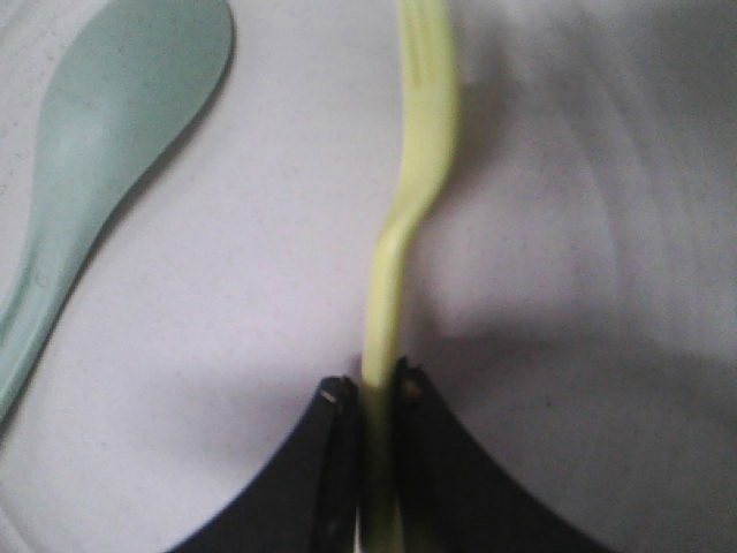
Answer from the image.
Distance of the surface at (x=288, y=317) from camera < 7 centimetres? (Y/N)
N
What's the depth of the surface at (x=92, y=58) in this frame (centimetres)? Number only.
13.1
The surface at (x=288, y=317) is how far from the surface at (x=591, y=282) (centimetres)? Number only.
6.9
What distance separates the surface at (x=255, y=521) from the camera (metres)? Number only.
0.067
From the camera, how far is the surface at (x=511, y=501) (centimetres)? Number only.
7.1
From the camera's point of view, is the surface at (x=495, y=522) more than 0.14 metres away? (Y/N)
N
